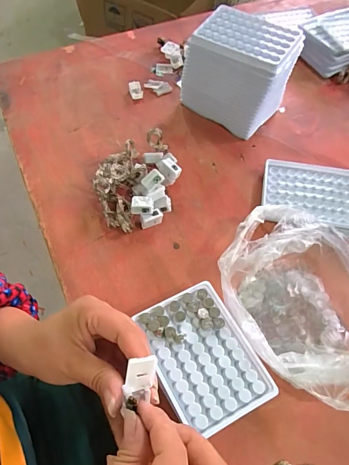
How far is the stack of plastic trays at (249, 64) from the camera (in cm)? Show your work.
Edges: (258, 15), (216, 123)
Physical size ≈ 16.7 cm
Size in pixels = √((258 - 216)² + (123 - 15)²) = 116 px
Focal length ≈ 330 px
Distance from the camera = focal length · physical size / size in pixels = 330 · 16.7 / 116 = 47.5 cm
